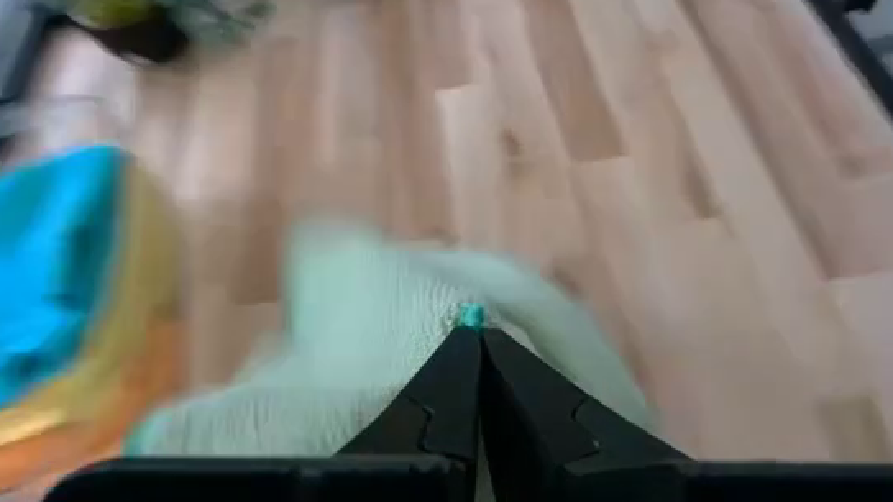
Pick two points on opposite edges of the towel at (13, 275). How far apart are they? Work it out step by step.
Real size ≈ 15.0 cm
Endpoints: (4, 406), (22, 167)
Size in pixels = sqrt((22 - 4)^2 + (406 - 167)^2) = 240 px
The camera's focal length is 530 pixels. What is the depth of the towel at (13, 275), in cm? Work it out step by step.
Depth = focal length * real size / size in pixels = 530 * 15.0 / 240 = 33.1 cm
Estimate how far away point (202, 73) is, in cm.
51.8
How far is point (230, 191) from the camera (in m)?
0.44
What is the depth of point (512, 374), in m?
0.08
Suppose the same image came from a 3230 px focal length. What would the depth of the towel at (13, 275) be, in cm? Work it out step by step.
Depth = focal length * real size / size in pixels = 3230 * 15.0 / 240 = 201.9 cm
